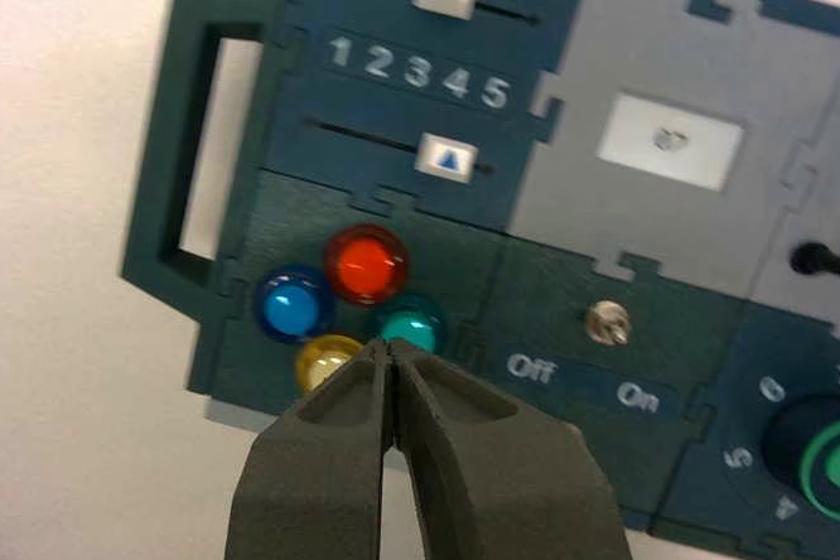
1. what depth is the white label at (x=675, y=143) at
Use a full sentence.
The estimated depth of the white label at (x=675, y=143) from the camera is 17.0 centimetres.
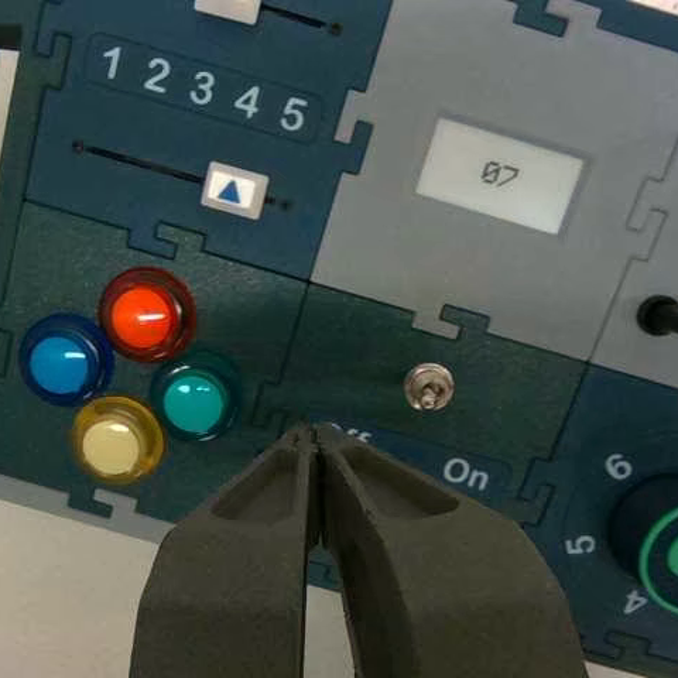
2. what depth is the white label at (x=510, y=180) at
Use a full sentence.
The estimated depth of the white label at (x=510, y=180) from the camera is 19.7 centimetres.
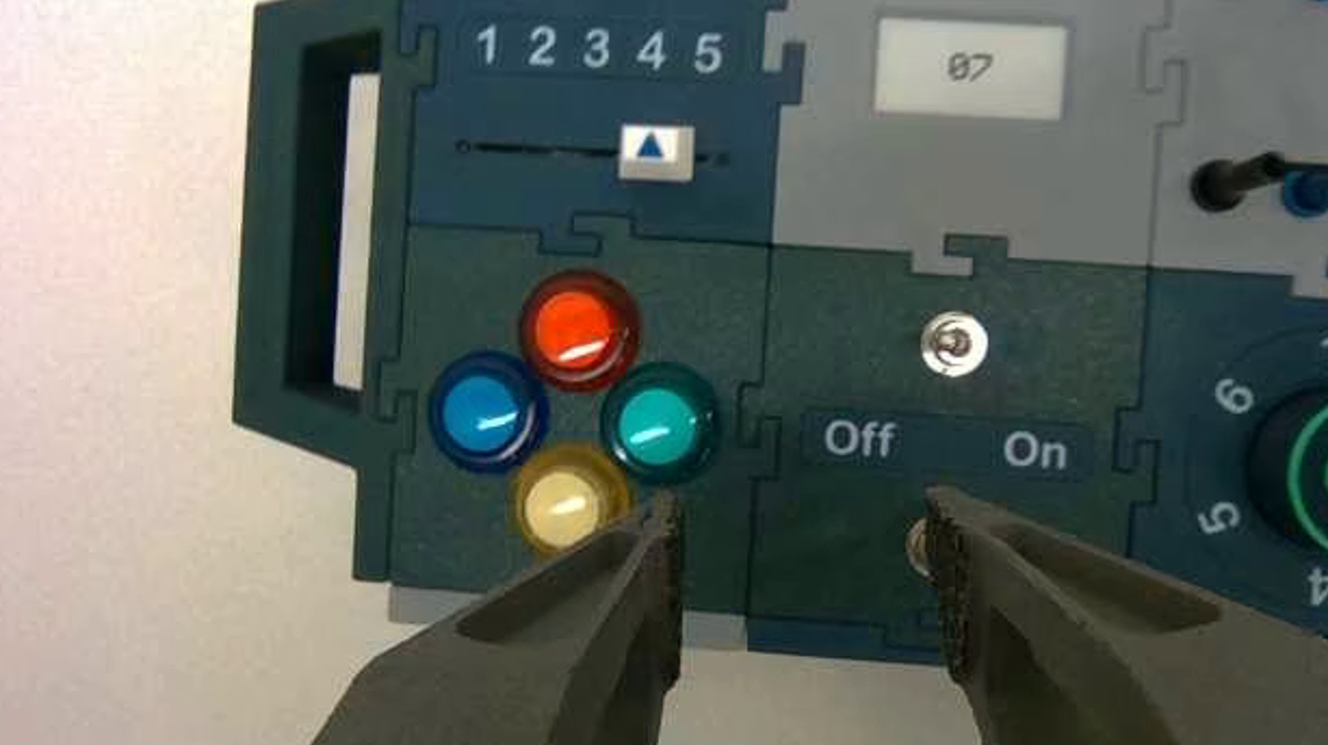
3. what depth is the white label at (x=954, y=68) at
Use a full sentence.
The estimated depth of the white label at (x=954, y=68) from the camera is 23.7 centimetres.
